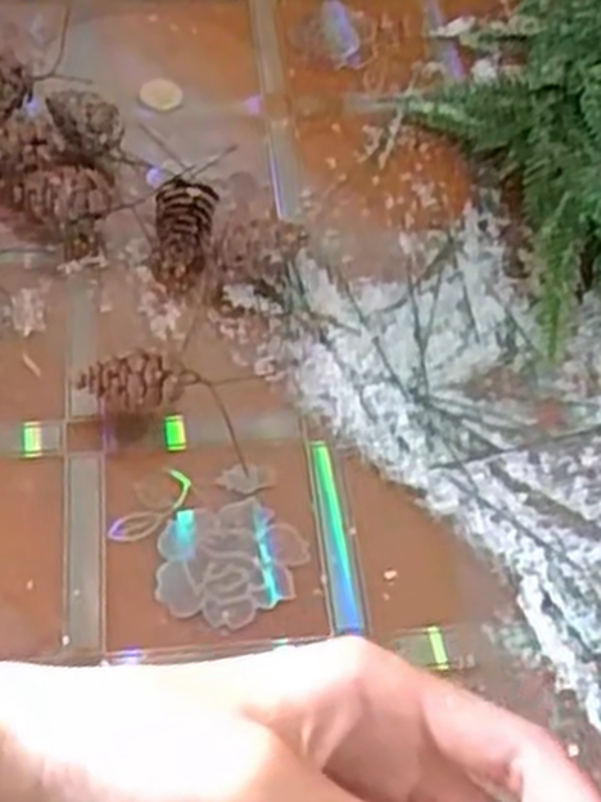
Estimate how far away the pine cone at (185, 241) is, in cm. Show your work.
Opposite edges: (191, 178), (169, 290)
Actual span ≈ 4.3 cm
Apparent span = √((191 - 169)² + (290 - 178)²) = 114 px
Focal length ≈ 1090 px
Distance = focal length · actual span / apparent span = 1090 · 4.3 / 114 = 41.1 cm
